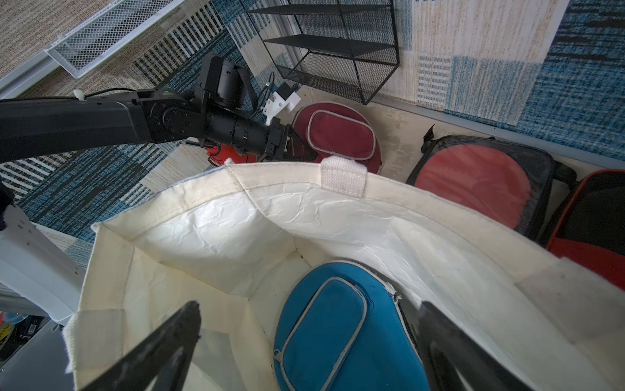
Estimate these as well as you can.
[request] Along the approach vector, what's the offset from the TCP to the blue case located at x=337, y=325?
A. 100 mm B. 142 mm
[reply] B. 142 mm
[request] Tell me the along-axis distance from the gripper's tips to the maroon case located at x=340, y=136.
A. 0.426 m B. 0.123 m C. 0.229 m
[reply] A. 0.426 m
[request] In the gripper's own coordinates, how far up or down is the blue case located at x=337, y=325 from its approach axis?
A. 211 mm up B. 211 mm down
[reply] B. 211 mm down
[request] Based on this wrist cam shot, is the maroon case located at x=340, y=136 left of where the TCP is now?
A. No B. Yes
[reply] A. No
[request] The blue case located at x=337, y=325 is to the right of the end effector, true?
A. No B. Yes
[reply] B. Yes
